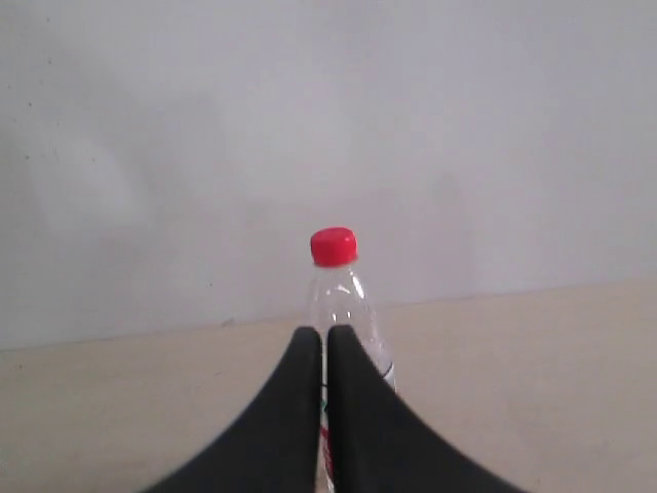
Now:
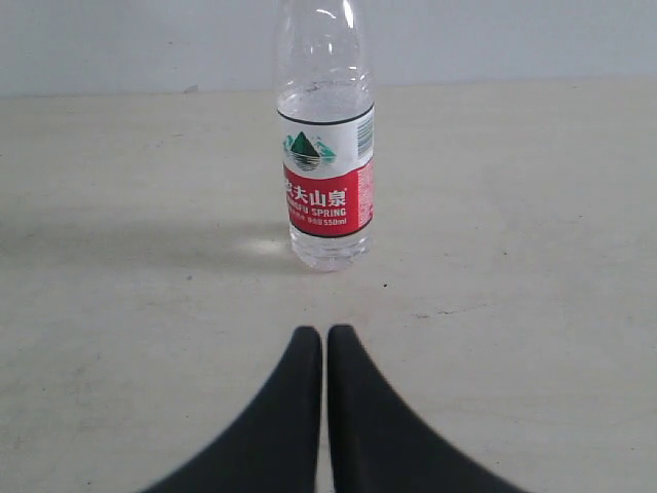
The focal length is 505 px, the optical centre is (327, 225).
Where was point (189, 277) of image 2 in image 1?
out of view
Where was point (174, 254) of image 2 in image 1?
out of view
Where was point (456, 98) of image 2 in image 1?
[468, 310]
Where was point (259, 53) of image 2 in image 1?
[287, 286]
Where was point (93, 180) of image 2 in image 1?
[143, 428]
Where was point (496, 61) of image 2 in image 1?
[497, 273]
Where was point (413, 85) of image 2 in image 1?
[427, 300]
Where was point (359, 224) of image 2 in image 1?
hidden
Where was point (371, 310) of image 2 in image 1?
out of view
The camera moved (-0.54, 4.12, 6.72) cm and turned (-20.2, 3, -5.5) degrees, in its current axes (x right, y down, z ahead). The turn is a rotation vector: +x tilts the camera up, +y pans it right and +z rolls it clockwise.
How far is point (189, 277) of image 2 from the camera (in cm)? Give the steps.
In image 1: out of view, so can't triangulate
Depth ≈ 38.9 cm
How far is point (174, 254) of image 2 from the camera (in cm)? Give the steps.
In image 1: out of view, so can't triangulate
Depth ≈ 41.3 cm
